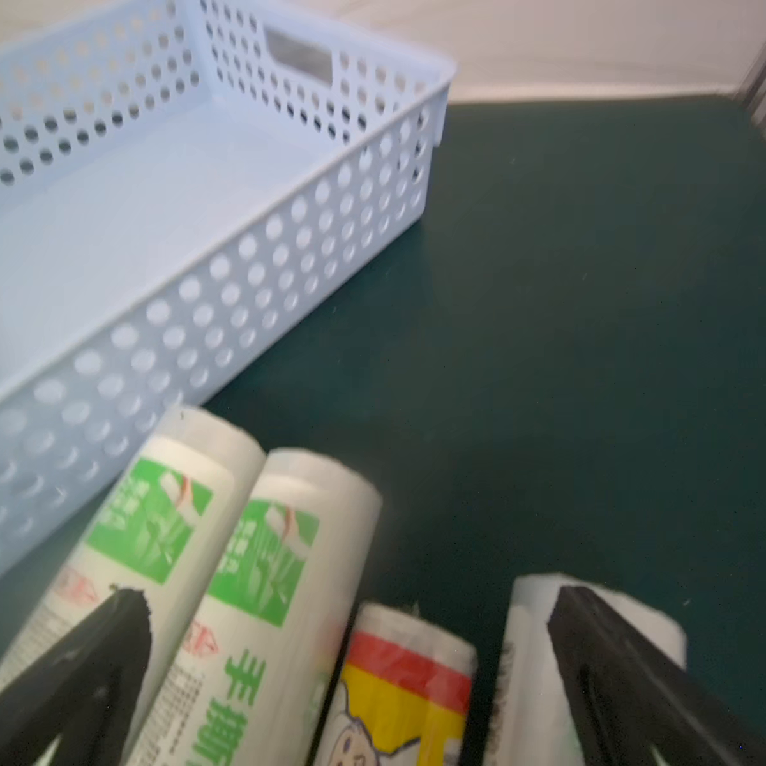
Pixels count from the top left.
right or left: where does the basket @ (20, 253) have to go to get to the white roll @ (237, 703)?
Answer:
right
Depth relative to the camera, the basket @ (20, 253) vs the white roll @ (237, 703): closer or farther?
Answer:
farther
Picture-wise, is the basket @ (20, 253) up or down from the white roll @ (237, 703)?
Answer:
up
